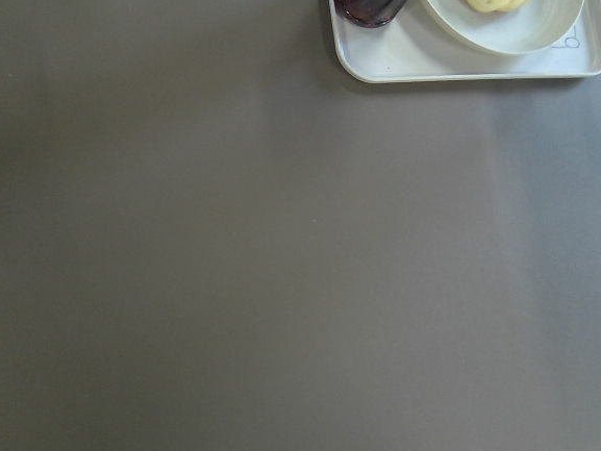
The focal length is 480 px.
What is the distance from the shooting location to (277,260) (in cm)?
41.1

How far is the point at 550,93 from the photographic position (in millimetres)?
498

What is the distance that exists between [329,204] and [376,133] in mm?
81

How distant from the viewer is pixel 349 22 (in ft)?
1.483

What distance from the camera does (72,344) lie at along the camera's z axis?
14.42 inches

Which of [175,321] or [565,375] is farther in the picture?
[565,375]

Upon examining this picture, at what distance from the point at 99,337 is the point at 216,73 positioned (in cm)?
23.6

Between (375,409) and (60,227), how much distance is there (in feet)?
0.974

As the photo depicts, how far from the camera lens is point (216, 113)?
1.360 ft

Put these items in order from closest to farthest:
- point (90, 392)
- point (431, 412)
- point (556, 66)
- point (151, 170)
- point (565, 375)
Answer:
point (90, 392)
point (151, 170)
point (431, 412)
point (565, 375)
point (556, 66)

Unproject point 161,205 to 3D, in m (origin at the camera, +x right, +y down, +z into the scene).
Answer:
(-0.112, -0.016, 0.395)

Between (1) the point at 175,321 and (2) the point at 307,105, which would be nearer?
(1) the point at 175,321

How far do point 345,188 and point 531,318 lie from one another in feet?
0.727

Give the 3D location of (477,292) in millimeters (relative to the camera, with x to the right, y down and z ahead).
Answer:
(166, 63, 451)

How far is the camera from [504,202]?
469 millimetres

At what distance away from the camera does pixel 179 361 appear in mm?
382

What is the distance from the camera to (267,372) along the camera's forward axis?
39.7cm

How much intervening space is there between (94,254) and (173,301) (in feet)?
0.231

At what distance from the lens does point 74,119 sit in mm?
388

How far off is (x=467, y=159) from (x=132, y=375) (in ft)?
1.156

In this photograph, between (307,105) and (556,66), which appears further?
(556,66)

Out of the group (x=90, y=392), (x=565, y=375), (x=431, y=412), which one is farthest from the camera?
(x=565, y=375)

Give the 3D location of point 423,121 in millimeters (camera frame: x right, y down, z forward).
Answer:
(116, -99, 459)
